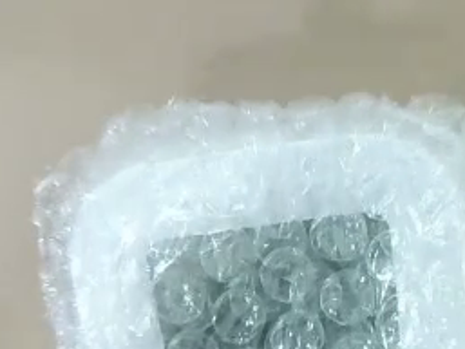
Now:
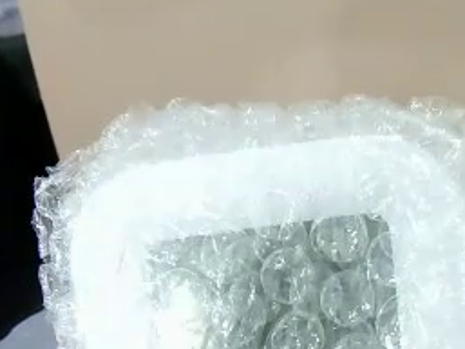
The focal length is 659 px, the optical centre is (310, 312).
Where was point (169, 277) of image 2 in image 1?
moved
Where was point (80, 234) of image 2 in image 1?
moved
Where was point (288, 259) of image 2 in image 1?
moved
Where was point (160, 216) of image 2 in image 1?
moved
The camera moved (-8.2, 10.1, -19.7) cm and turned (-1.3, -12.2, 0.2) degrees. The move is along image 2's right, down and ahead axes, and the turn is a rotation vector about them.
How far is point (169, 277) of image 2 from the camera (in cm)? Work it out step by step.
Match in image 1: it moved, so can't triangulate
Estimated depth ≈ 10.3 cm
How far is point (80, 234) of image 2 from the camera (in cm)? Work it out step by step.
Match in image 1: it moved, so can't triangulate
Estimated depth ≈ 10.2 cm
